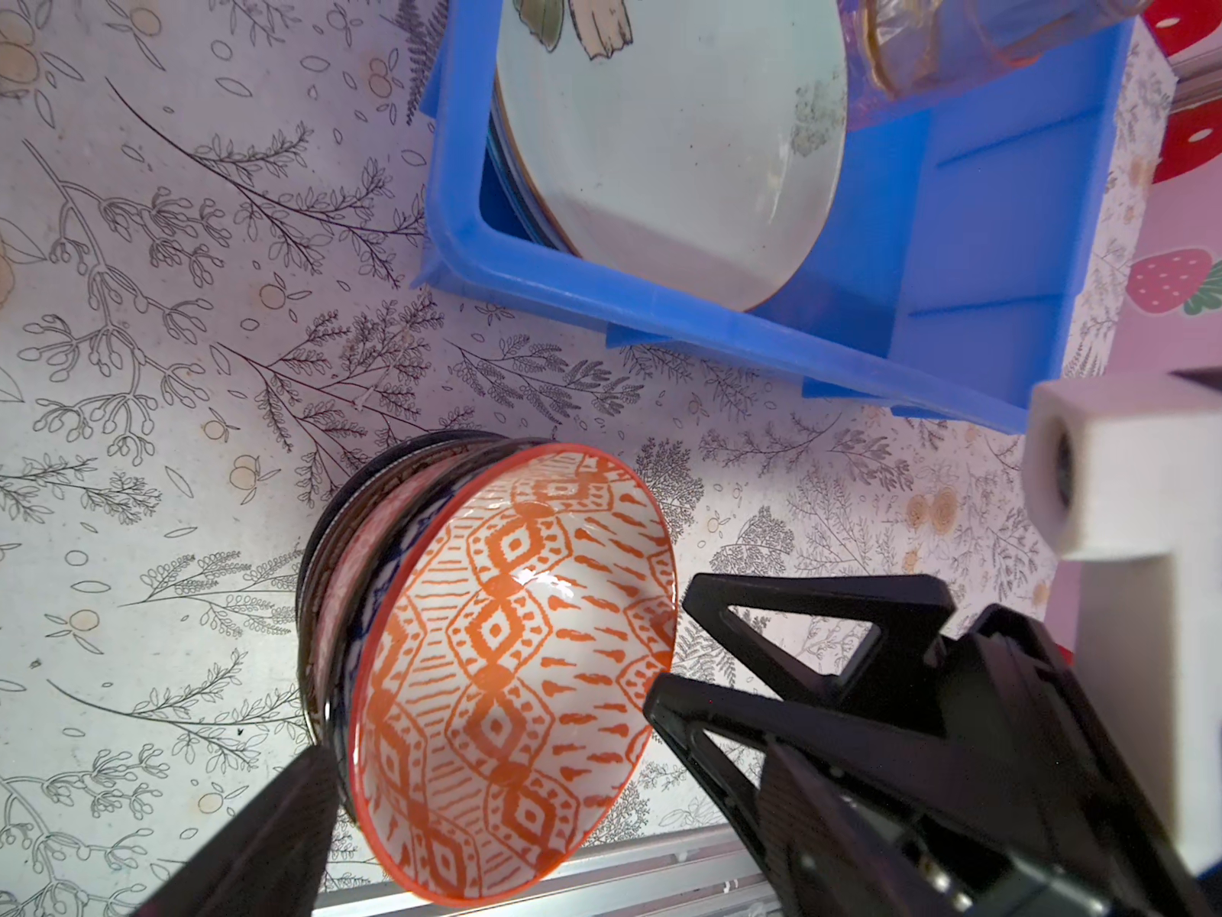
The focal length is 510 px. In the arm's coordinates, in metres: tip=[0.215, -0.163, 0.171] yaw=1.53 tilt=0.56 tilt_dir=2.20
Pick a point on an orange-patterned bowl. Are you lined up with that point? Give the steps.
Orange-patterned bowl: pixel (518, 647)
Going straight down, the gripper lands at: (429, 613)
Gap right in the image ≈ 0.034 m
Gap up in the image ≈ -0.019 m
Image right, in the arm's axes = (cos(yaw), sin(yaw)) = (cos(1.53), sin(1.53)) = (0.041, 0.999)
Image up, in the arm's axes = (-sin(yaw), cos(yaw)) = (-0.999, 0.041)
Move = gap right · image right + gap up · image up = 0.034 · (0.041, 0.999) + (-0.019) · (-0.999, 0.041) = (0.020, 0.033) m
Goal = tip + move = (0.215, -0.163) + (0.020, 0.033) = (0.235, -0.130) m
Distance to move = √(0.020² + 0.033²) = 0.039 m
Lined up (within 0.02 m)? 0.039 ≥ 0.02, so no
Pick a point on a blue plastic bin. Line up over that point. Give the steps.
Blue plastic bin: pixel (920, 316)
Going straight down, the gripper lands at: (429, 613)
Gap right in the image ≈ 0.357 m
Gap up in the image ≈ 0.123 m
Image right, in the arm's axes = (cos(yaw), sin(yaw)) = (cos(1.53), sin(1.53)) = (0.041, 0.999)
Image up, in the arm's axes = (-sin(yaw), cos(yaw)) = (-0.999, 0.041)
Move = gap right · image right + gap up · image up = 0.357 · (0.041, 0.999) + 0.123 · (-0.999, 0.041) = (-0.108, 0.362) m
Goal = tip + move = (0.215, -0.163) + (-0.108, 0.362) = (0.107, 0.199) m
Distance to move = √((-0.108)² + 0.362²) = 0.378 m
Lined up already (within 0.02 m)? 0.378 ≥ 0.02, so no
